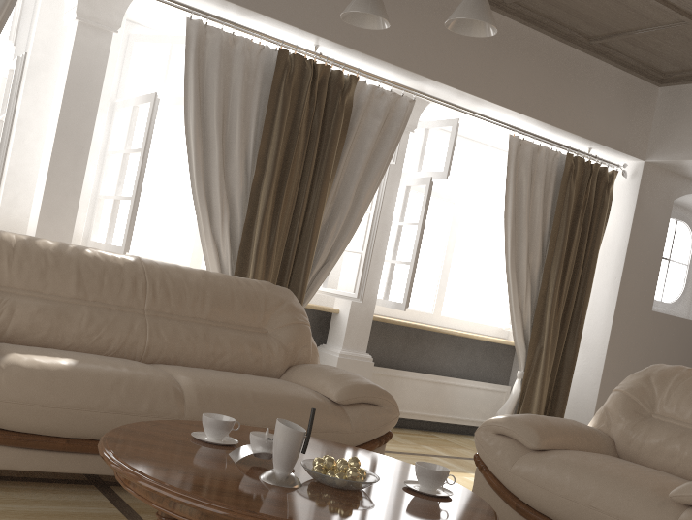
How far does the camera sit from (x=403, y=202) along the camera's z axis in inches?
240

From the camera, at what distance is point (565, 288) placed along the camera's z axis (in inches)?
248

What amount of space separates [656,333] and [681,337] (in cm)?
31

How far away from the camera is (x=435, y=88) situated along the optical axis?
5.51 meters

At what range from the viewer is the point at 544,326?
6.14m

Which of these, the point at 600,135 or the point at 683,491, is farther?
the point at 600,135

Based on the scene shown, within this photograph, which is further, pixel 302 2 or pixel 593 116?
pixel 593 116

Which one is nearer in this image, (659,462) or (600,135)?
(659,462)

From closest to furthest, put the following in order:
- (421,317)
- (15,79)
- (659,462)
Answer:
(659,462), (15,79), (421,317)

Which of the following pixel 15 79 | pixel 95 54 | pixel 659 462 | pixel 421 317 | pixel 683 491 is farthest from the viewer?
pixel 421 317

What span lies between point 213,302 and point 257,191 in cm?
104

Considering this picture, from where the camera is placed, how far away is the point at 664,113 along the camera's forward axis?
638cm

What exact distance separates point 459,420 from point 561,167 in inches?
81.7

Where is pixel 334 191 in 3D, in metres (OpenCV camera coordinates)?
(-0.07, -0.41, 5.18)

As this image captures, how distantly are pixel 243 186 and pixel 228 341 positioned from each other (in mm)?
1214

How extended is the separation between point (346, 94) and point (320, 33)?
15.9 inches

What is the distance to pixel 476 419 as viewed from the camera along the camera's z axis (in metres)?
6.80

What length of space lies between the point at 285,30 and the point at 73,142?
52.5 inches

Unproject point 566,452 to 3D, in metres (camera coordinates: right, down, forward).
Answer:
(0.88, 0.77, 3.46)

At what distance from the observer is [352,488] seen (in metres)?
2.32

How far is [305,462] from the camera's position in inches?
96.0

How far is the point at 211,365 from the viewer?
153 inches

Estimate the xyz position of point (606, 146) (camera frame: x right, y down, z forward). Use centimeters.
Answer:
(184, -81, 620)
